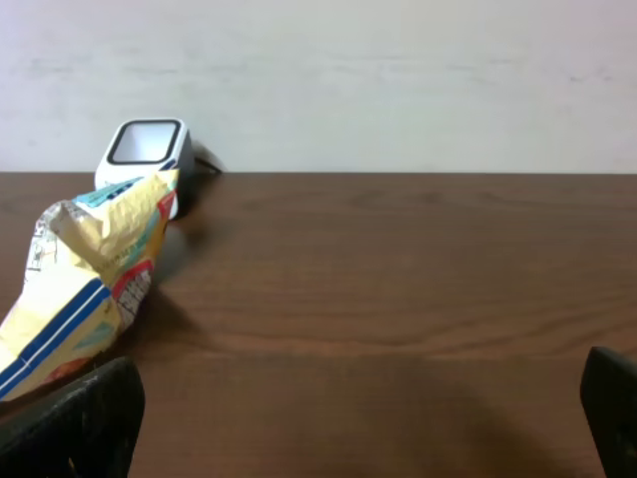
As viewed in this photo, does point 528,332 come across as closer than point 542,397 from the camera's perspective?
No

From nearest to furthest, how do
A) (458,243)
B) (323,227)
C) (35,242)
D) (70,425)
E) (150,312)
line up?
(70,425), (35,242), (150,312), (458,243), (323,227)

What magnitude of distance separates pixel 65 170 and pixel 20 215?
12.8 centimetres

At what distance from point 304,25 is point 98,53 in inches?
10.30

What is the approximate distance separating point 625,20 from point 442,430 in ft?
1.71

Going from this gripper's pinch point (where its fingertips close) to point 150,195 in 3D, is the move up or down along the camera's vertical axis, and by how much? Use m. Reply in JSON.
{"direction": "up", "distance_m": 0.070}

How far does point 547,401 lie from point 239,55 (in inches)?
19.63

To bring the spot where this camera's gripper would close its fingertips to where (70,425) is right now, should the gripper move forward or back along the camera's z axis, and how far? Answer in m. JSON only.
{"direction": "back", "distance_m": 0.020}

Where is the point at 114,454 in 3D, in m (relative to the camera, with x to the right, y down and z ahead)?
(-0.039, 0.042, 0.087)

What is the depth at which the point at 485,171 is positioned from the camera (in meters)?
0.59

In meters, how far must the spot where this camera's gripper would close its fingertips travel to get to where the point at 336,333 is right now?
0.25

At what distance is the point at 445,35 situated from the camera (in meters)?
0.51

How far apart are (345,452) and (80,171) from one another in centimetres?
58.2

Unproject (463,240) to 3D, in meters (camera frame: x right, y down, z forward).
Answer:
(0.153, 0.002, 0.441)

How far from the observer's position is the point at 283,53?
53.7cm

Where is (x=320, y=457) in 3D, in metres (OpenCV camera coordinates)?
(0.002, 0.127, 0.251)

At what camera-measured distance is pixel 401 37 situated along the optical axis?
0.51 m

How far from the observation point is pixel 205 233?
0.48 metres

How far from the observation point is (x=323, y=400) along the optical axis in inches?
11.23

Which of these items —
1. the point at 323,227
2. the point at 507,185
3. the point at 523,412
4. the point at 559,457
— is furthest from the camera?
the point at 507,185

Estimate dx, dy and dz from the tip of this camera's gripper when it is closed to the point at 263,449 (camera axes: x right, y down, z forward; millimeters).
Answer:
(-40, 90, 164)

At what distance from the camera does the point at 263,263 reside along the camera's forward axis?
42.7 cm

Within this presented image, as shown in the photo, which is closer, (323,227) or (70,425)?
(70,425)

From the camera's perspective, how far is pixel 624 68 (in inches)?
19.77

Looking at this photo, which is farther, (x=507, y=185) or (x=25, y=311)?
(x=507, y=185)

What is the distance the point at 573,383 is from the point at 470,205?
0.879ft

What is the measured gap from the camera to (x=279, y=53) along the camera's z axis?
0.54m
